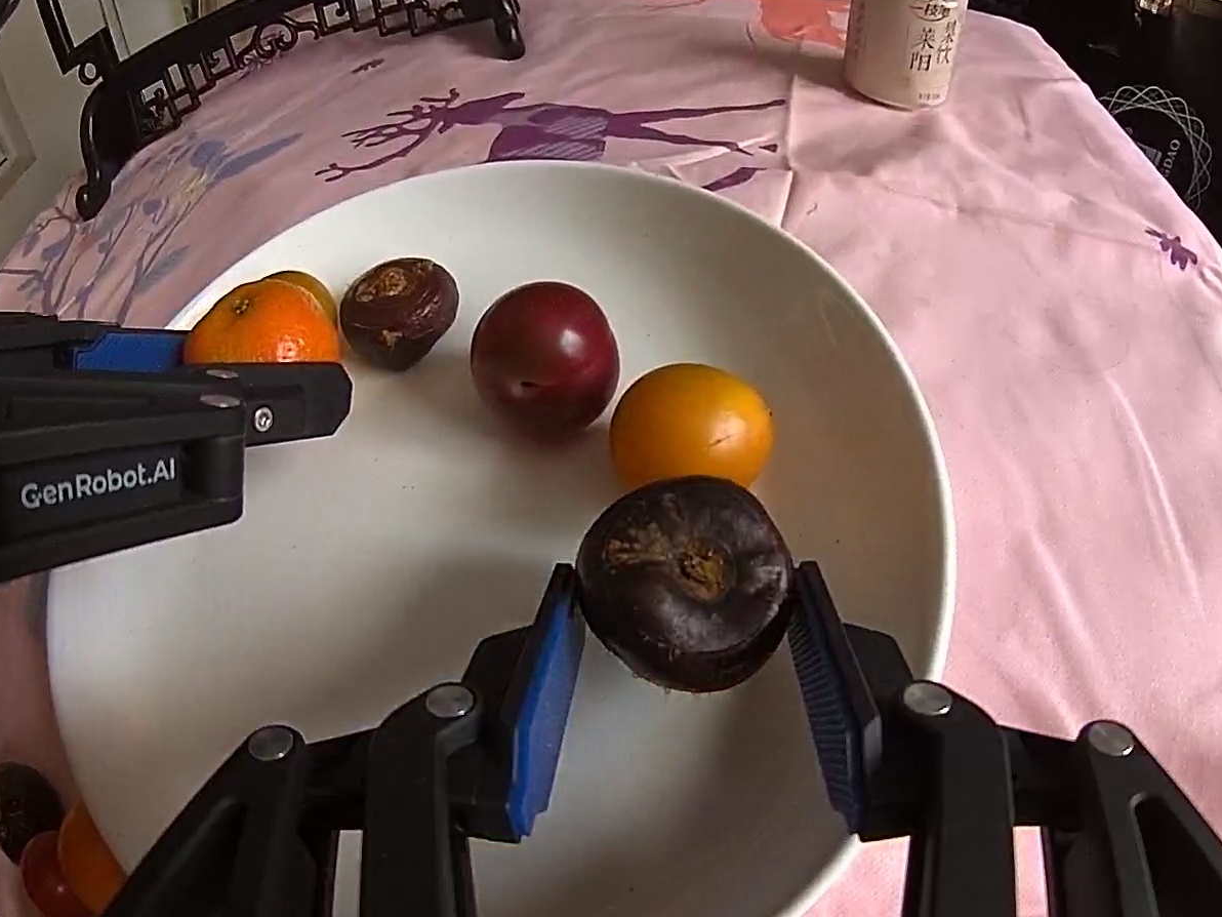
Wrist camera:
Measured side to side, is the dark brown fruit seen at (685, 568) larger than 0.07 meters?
no
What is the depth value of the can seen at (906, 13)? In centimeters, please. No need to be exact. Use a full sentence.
The can seen at (906, 13) appears at a camera distance of 26 centimeters.
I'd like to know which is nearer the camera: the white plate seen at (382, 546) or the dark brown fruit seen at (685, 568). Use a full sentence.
Of the two, the white plate seen at (382, 546) and the dark brown fruit seen at (685, 568), the one nearest the camera is the dark brown fruit.
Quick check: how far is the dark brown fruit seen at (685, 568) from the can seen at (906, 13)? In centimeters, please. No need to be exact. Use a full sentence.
The straight-line distance between the dark brown fruit seen at (685, 568) and the can seen at (906, 13) is 31 centimeters.
